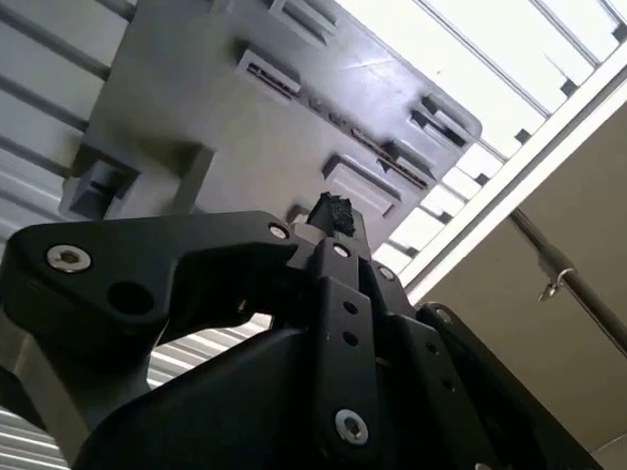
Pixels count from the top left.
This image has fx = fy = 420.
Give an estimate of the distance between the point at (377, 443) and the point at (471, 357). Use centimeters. They're about 4.7 cm apart.
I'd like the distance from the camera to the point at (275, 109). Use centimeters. Around 27.0 cm.
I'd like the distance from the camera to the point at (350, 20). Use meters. About 0.243 m from the camera.
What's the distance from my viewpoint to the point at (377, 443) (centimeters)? Somewhere near 6.2 cm.
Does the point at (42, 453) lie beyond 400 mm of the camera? Yes
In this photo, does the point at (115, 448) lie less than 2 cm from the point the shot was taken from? No
